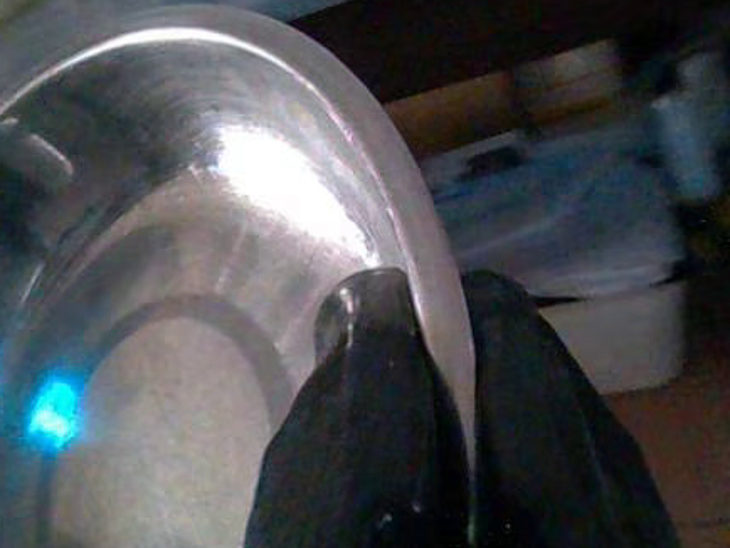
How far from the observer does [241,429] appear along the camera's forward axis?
0.128 meters

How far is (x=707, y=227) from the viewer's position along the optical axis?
915 millimetres

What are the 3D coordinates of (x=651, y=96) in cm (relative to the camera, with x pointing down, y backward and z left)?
(-24.6, -92.7, -39.7)

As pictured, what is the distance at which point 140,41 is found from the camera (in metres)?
0.128

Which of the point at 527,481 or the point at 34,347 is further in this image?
the point at 34,347

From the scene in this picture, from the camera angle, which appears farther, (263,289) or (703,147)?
(703,147)

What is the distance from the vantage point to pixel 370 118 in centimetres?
9.4

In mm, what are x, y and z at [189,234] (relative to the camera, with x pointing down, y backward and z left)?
(-9, -154, 39)

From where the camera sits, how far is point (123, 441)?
0.148m

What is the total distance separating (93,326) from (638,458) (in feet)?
0.443

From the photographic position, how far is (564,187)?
0.873 metres

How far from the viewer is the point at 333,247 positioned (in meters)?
0.124

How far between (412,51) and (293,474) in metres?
0.365

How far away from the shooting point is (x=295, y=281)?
0.131 metres

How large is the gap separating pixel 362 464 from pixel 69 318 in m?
0.127

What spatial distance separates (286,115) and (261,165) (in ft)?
0.062

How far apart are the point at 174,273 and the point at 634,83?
0.945 meters

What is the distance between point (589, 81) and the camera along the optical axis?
0.946 m

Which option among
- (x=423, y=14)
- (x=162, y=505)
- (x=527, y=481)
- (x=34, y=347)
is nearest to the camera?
(x=527, y=481)

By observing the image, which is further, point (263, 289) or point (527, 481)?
point (263, 289)

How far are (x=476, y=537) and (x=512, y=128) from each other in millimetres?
938

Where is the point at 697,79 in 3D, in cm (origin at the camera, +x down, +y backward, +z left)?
(-27.1, -93.0, -46.3)

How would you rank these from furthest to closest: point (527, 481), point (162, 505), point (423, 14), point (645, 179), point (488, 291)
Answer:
point (645, 179) → point (423, 14) → point (162, 505) → point (488, 291) → point (527, 481)
